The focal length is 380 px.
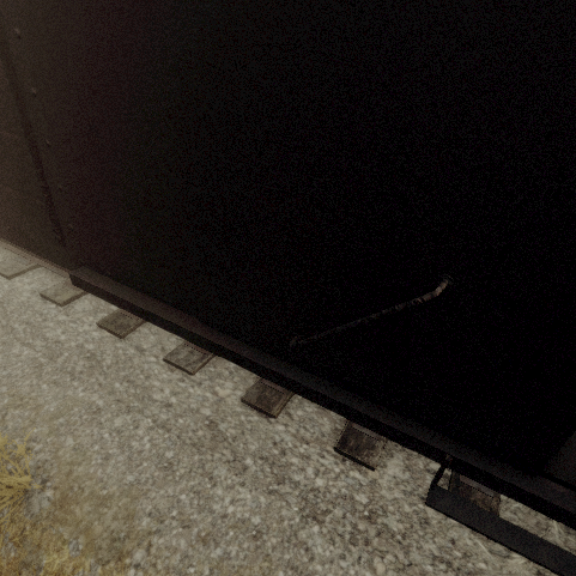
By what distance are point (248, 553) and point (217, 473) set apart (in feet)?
2.35

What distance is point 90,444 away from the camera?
3.60 meters

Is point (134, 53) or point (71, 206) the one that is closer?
point (134, 53)

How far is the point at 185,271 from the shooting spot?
281cm

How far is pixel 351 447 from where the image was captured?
350cm

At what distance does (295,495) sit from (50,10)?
380cm

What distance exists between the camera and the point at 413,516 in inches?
122

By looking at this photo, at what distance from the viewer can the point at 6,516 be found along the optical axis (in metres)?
3.05

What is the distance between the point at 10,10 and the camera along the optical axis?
246cm

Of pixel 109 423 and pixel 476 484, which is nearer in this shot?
pixel 476 484

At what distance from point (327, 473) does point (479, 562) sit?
1.32 metres

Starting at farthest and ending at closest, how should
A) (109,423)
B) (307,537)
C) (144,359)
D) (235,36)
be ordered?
(144,359) → (109,423) → (307,537) → (235,36)

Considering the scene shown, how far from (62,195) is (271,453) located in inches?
110

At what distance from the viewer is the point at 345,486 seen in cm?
327

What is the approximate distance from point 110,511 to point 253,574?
126 centimetres

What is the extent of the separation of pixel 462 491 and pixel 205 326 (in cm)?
261

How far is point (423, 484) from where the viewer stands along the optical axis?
3306mm

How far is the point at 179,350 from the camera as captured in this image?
438 centimetres

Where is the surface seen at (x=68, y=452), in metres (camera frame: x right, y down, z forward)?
(-1.97, 1.48, 3.54)

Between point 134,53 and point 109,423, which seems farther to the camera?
point 109,423

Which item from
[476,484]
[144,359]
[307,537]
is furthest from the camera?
[144,359]

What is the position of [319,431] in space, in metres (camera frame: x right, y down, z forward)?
(0.31, 1.40, 3.68)

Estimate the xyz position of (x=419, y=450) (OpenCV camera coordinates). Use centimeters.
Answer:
(81, 100, 228)
